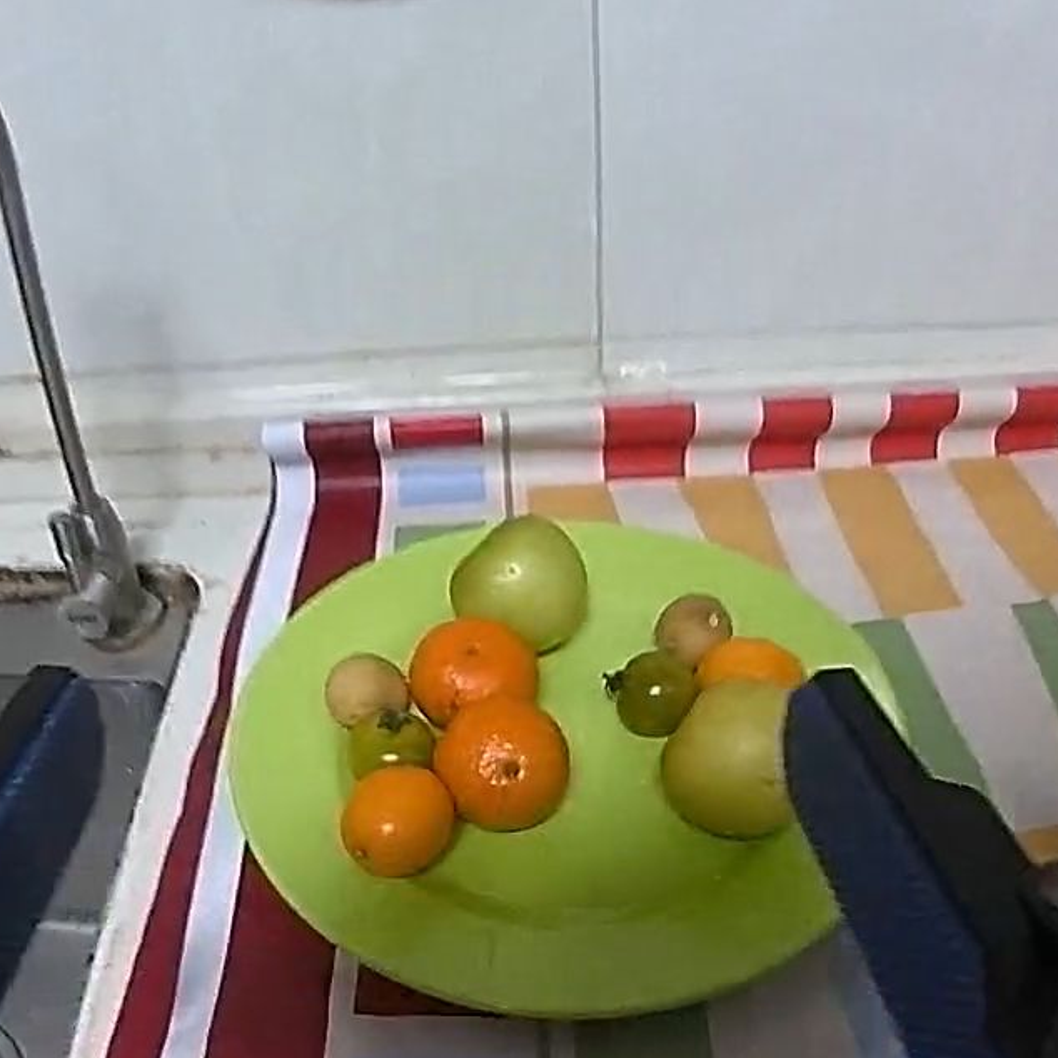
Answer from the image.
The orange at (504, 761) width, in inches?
Looks like 1.5 in.
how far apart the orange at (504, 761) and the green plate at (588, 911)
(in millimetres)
Roughly 52 mm.
